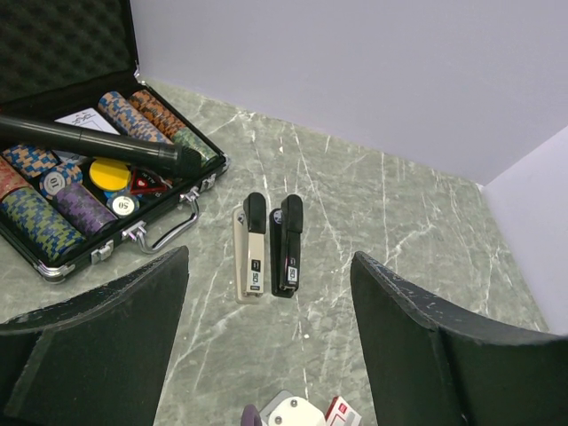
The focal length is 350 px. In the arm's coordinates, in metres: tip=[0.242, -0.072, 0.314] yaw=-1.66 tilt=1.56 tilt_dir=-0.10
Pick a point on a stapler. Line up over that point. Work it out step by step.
Stapler: pixel (249, 217)
Going straight down, the gripper lands at: (151, 394)
Offset right in the image: about 0.070 m
Offset up in the image: about 0.217 m
Image right, in the arm's axes = (cos(yaw), sin(yaw)) = (cos(-1.66), sin(-1.66)) = (-0.089, -0.996)
Image up, in the arm's axes = (-sin(yaw), cos(yaw)) = (0.996, -0.089)
Move = offset right * image right + offset up * image up = 0.070 * (-0.089, -0.996) + 0.217 * (0.996, -0.089) = (0.210, -0.089) m
New position = tip + move = (0.242, -0.072) + (0.210, -0.089) = (0.452, -0.161) m
Distance to move = sqrt(0.210^2 + (-0.089)^2) = 0.228 m
Lined up before the move (within 0.02 m)? 0.228 >= 0.02, so no
